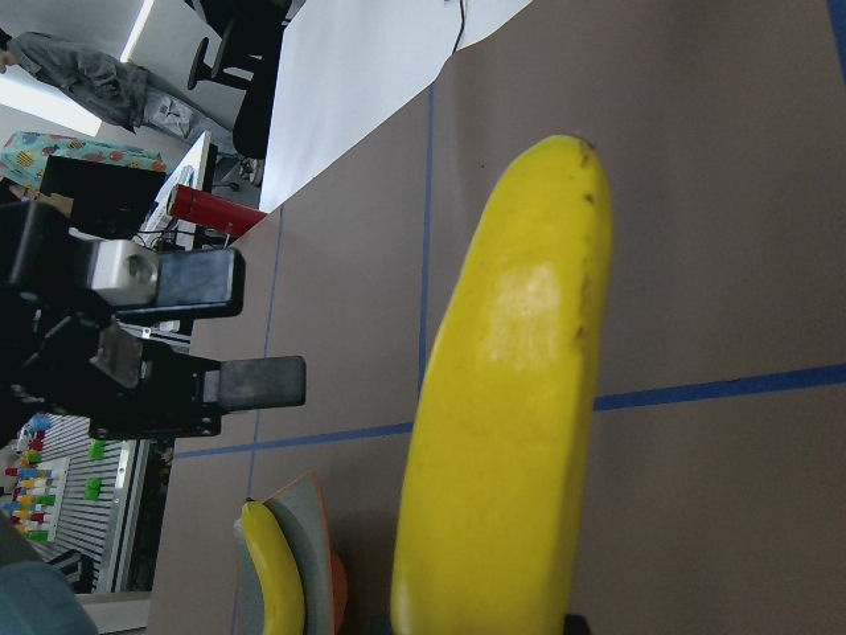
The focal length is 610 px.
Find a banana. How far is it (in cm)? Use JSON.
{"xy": [497, 455], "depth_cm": 11.9}
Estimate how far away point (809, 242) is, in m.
0.346
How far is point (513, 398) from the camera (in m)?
0.121
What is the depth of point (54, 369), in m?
0.185
